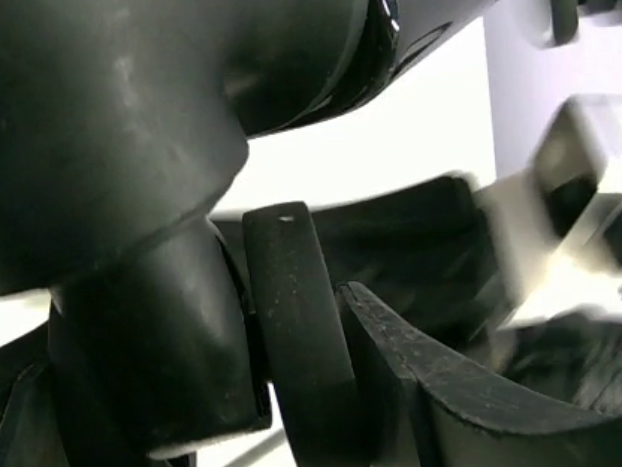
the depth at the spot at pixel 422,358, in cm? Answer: Around 9.5 centimeters.
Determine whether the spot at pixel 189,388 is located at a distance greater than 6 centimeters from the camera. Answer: Yes.
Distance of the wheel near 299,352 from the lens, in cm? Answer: Around 9.5 centimeters.
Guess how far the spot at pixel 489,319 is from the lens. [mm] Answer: Around 218 millimeters.
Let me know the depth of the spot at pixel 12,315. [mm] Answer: Around 279 millimeters.
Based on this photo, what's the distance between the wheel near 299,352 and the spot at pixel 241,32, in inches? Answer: Around 2.0 inches.
